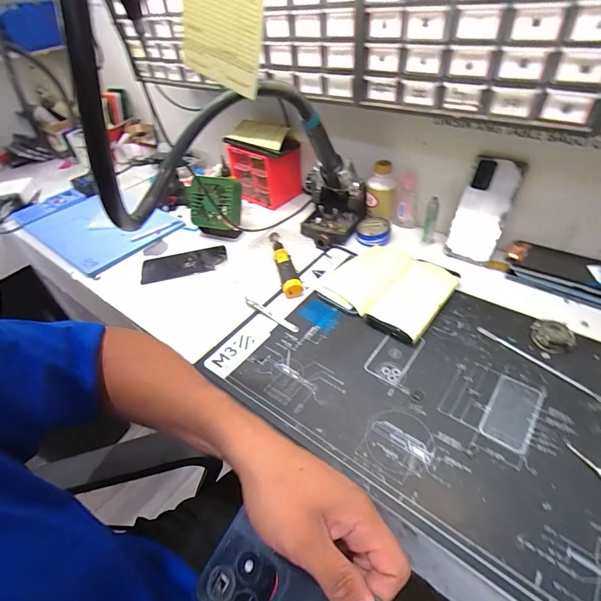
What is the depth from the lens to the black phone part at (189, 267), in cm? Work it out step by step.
Opposite edges: (141, 273), (227, 255)
Actual span parallel to the image plane ~ 16.0 cm
Apparent span = sqrt((227 - 141)**2 + (273 - 255)**2) = 88 px
Focal length ~ 360 px
Depth = focal length * actual span / apparent span = 360 * 16.0 / 88 = 65.5 cm
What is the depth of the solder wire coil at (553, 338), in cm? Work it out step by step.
Opposite edges: (530, 336), (575, 337)
Actual span parallel to the image plane ~ 5.9 cm
Apparent span = sqrt((575 - 530)**2 + (337 - 336)**2) = 45 px
Depth = focal length * actual span / apparent span = 360 * 5.9 / 45 = 47.2 cm
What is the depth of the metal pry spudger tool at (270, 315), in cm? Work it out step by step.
Opposite edges: (245, 300), (298, 332)
Actual span parallel to the image plane ~ 9.3 cm
Apparent span = sqrt((298 - 245)**2 + (332 - 300)**2) = 62 px
Depth = focal length * actual span / apparent span = 360 * 9.3 / 62 = 54.0 cm
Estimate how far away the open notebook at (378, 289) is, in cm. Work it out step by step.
Opposite edges: (321, 277), (426, 330)
Actual span parallel to the image plane ~ 18.3 cm
Apparent span = sqrt((426 - 321)**2 + (330 - 277)**2) = 118 px
Depth = focal length * actual span / apparent span = 360 * 18.3 / 118 = 55.8 cm
